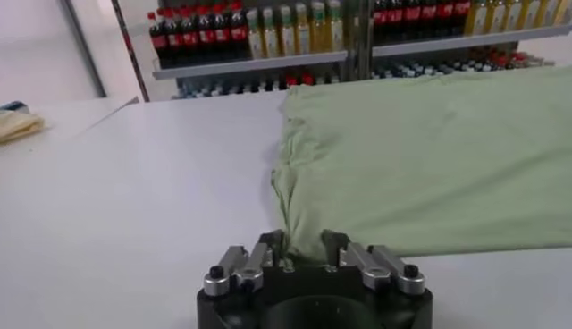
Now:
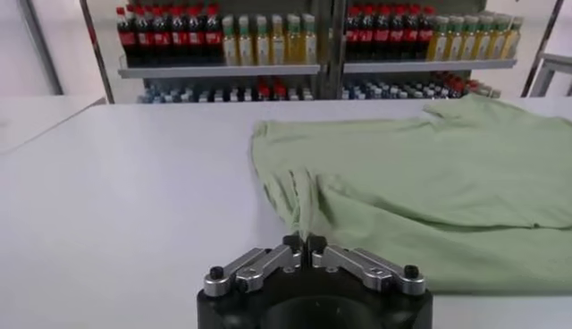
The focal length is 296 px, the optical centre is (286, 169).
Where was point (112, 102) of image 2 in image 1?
[147, 101]
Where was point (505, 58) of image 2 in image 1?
[559, 24]
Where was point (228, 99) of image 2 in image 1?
[256, 91]
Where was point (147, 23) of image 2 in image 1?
[176, 25]
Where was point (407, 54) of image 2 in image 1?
[441, 31]
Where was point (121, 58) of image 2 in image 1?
[154, 61]
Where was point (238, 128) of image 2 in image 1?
[258, 117]
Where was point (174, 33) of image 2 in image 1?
[201, 32]
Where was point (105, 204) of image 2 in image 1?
[130, 193]
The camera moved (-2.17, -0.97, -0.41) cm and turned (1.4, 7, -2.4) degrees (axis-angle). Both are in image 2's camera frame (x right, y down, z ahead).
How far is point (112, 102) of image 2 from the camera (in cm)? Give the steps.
In image 1: (147, 101)
Lens distortion: small
Corrected for the turn = (147, 101) rotated by (-1.4, -7, 2.4) degrees = (104, 97)
Shift in x = 104 − 112 = -8 px, too small to triangulate
Depth by eye ≈ 125.3 cm
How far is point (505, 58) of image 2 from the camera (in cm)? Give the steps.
In image 1: (559, 24)
Lens distortion: small
Corrected for the turn = (559, 24) rotated by (-1.4, -7, 2.4) degrees = (501, 56)
Shift in x = 501 − 505 = -4 px, too small to triangulate
Depth by eye ≈ 143.9 cm
